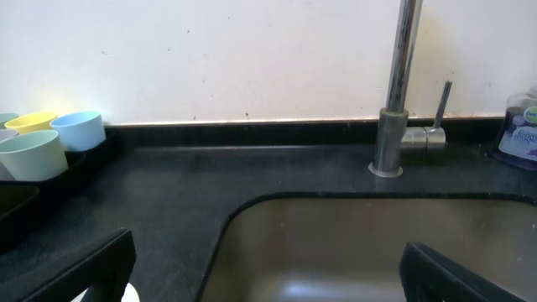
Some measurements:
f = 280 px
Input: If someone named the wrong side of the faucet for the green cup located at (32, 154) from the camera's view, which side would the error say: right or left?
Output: right
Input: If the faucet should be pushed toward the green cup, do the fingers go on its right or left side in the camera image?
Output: right
